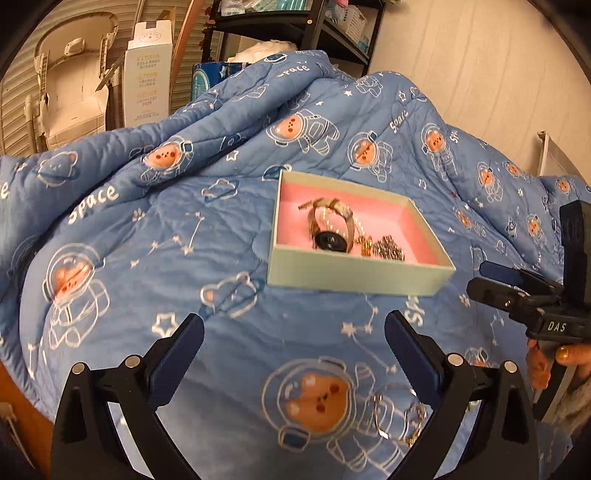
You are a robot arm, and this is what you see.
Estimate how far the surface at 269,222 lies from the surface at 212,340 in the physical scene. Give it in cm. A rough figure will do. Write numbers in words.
sixteen centimetres
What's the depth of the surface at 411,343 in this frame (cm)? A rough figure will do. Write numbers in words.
eight centimetres
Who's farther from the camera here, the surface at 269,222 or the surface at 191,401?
the surface at 269,222
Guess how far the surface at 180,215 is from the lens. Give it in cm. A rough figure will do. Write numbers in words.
twenty-four centimetres
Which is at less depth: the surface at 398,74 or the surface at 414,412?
the surface at 414,412
